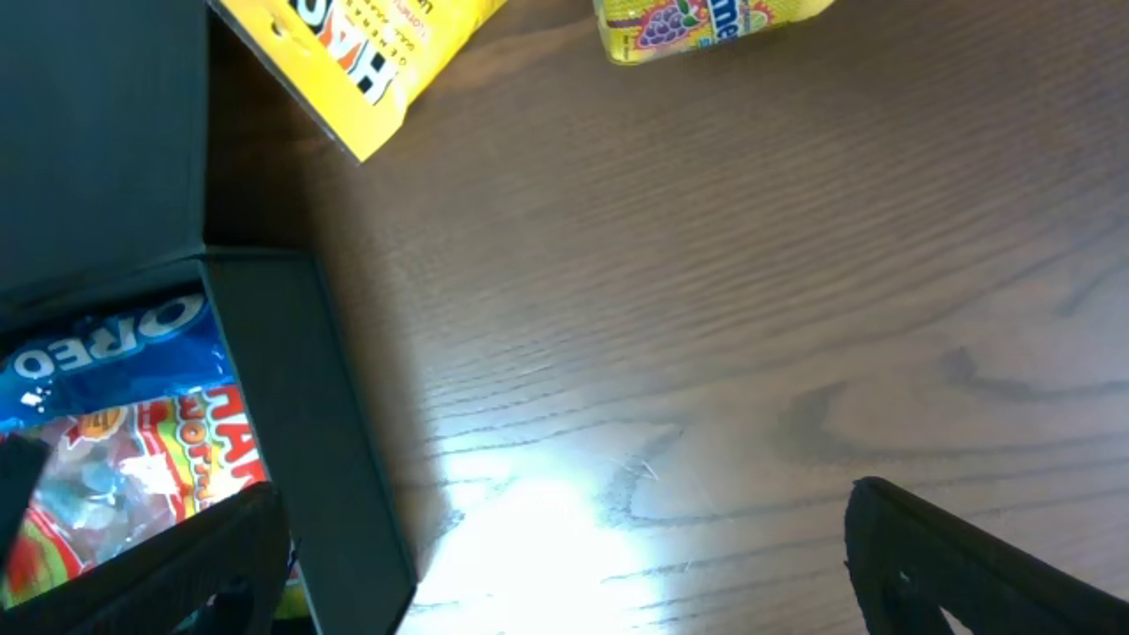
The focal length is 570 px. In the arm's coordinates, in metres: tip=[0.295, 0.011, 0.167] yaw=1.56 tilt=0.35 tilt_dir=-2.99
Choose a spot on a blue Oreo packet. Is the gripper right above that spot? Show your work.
Blue Oreo packet: at (134, 355)
Spot straight below the gripper: (583, 355)
Gap right in the picture ≈ -0.191 m
Gap up in the picture ≈ 0.004 m
Picture right, in the arm's axes = (cos(yaw), sin(yaw)) = (cos(1.56), sin(1.56)) = (0.011, 1.000)
Picture up, in the arm's axes = (-sin(yaw), cos(yaw)) = (-1.000, 0.011)
Move = gap right · picture right + gap up · picture up = -0.191 · (0.011, 1.000) + 0.004 · (-1.000, 0.011) = (-0.006, -0.191) m
New position = tip + move = (0.295, 0.011) + (-0.006, -0.191) = (0.289, -0.180) m
Length of the move = √((-0.006)² + (-0.191)²) = 0.191 m
Lined up (within 0.02 m)? 0.191 ≥ 0.02, so no
